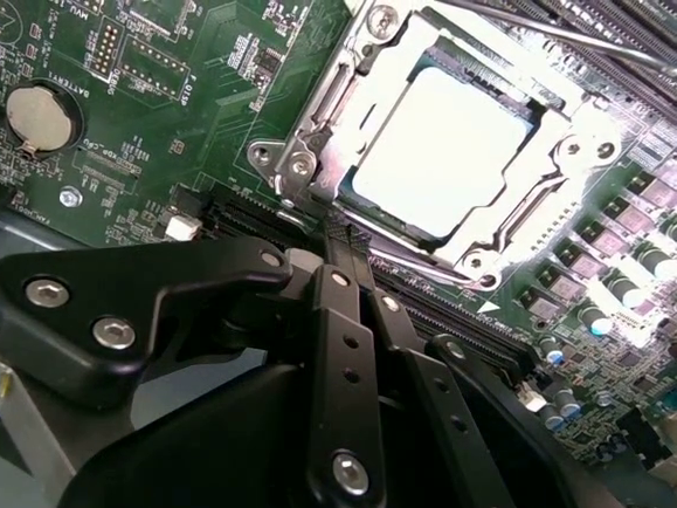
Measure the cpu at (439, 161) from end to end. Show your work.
Physical size ≈ 4.4 cm
Edges: (403, 220), (483, 92)
Size in the image = √((483 − 403)² + (220 − 92)²) = 151 px
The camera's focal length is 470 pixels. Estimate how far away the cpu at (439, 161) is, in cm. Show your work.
Depth = focal length × physical size / size in the image = 470 × 4.4 / 151 = 13.7 cm
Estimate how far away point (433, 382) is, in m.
0.092
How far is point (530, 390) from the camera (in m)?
0.179
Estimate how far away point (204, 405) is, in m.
0.072
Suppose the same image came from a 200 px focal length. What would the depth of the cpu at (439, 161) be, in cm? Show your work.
Depth = focal length × physical size / size in the image = 200 × 4.4 / 151 = 5.8 cm
